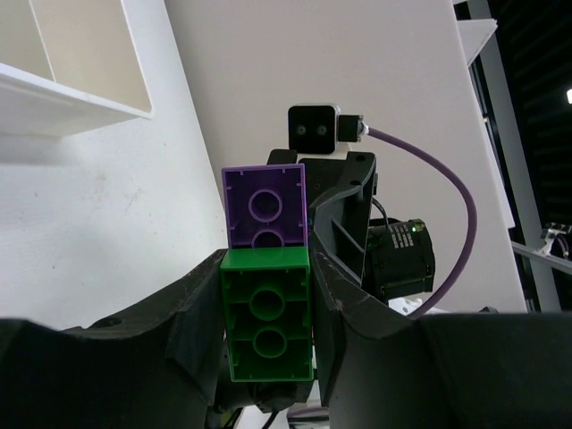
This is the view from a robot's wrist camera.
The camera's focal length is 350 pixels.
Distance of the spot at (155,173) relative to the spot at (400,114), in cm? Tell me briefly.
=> The actual distance between the spot at (400,114) and the spot at (155,173) is close to 48.7cm.
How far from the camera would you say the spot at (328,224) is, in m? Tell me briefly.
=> Measured from the camera, the spot at (328,224) is 0.199m away.
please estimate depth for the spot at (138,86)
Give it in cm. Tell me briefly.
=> The estimated depth of the spot at (138,86) from the camera is 33.2cm.
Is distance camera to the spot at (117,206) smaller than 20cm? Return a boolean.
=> False
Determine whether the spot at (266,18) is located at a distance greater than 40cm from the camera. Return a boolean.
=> True
